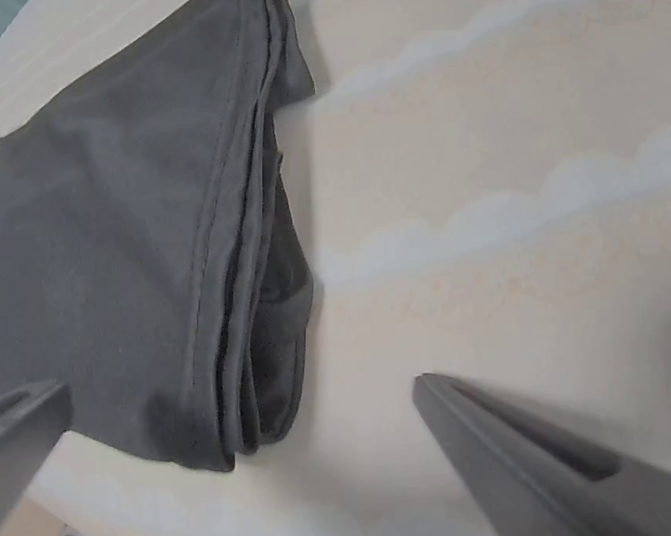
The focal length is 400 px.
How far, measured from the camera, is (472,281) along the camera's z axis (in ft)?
0.362

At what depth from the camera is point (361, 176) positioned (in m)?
0.137

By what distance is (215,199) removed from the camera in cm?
13.7

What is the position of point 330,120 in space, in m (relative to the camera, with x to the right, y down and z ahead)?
(0.000, -0.057, 0.152)

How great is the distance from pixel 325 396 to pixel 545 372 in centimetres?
5.7

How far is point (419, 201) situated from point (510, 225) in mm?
28

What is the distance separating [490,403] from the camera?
89 mm

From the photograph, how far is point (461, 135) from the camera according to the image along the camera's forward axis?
0.126m

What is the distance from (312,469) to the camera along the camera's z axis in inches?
4.24

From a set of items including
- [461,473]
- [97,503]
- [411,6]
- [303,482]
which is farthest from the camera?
[411,6]

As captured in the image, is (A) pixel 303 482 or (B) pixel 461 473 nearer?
(B) pixel 461 473

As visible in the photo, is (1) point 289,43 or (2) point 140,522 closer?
(2) point 140,522

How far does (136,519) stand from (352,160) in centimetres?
14.8

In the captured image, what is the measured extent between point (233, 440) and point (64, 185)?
174mm

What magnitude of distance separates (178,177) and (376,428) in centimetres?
11.8

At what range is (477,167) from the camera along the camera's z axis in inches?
4.75

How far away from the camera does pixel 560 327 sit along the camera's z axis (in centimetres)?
9.8

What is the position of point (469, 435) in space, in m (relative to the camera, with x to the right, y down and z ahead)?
(0.028, 0.034, 0.083)

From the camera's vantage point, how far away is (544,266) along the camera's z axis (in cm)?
10.4

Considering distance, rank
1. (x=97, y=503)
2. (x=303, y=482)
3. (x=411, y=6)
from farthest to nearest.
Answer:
(x=411, y=6), (x=97, y=503), (x=303, y=482)

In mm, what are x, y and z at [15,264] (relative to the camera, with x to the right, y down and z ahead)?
(-178, 5, 184)

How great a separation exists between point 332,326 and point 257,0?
149 millimetres
